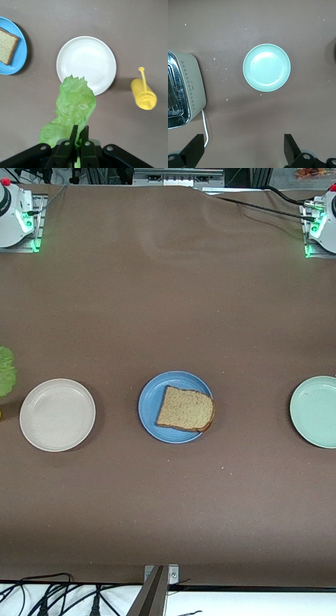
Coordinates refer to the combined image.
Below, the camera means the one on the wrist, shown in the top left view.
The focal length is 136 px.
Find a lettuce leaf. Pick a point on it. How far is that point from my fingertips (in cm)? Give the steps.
Where the fingertips would meet: at (81, 133), depth ≈ 16.4 cm
Lettuce leaf: at (72, 106), depth ≈ 16.8 cm
Forward = object depth - fingertip depth = 16.8 - 16.4 = 0.4 cm
Right of the fingertips ≈ -1.1 cm
Down from the fingertips ≈ -3.3 cm
Total distance = √(forward² + right² + down²) = √(0.4² + (-1.1)² + (-3.3)²) = 3.5 cm
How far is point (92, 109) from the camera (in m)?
0.164
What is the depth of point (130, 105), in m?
0.479
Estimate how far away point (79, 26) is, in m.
0.436
